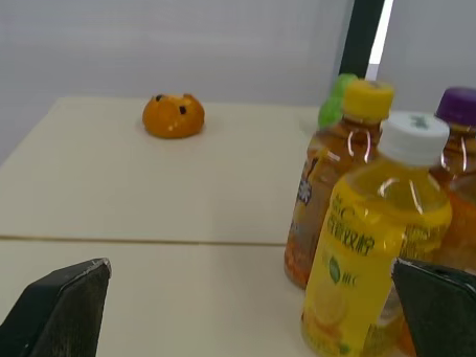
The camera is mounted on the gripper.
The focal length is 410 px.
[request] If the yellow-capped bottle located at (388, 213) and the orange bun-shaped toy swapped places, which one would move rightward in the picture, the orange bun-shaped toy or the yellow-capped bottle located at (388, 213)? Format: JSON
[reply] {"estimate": "the orange bun-shaped toy"}
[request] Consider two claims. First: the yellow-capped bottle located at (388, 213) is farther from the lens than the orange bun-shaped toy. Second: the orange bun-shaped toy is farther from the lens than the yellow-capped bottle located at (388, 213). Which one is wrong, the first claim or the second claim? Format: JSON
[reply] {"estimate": "the first claim"}
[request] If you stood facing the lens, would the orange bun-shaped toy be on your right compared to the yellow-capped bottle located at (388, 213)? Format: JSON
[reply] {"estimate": "yes"}
